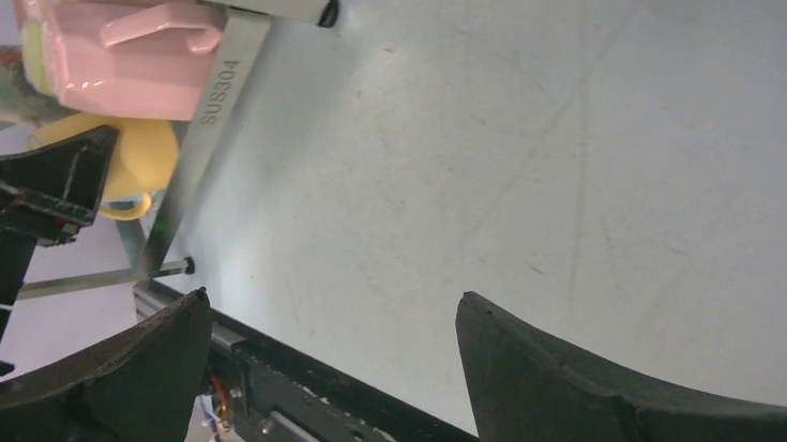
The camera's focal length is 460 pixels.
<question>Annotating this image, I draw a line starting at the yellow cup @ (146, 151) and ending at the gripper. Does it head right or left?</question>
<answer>Right</answer>
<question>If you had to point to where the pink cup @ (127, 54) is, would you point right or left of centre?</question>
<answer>Left</answer>
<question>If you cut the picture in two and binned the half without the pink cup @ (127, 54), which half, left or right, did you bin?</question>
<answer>Right</answer>
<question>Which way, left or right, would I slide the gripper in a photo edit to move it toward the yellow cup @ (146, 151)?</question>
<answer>Left</answer>
